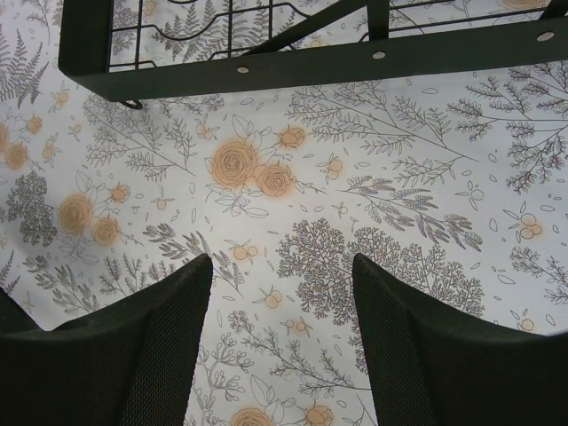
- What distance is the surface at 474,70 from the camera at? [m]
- about 0.245 m
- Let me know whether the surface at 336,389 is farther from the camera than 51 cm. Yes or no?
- no
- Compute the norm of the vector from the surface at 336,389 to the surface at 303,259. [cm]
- about 10.0 cm
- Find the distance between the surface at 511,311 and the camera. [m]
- about 0.237 m
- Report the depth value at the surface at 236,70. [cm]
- about 25.2 cm
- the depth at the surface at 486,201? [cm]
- about 25.0 cm
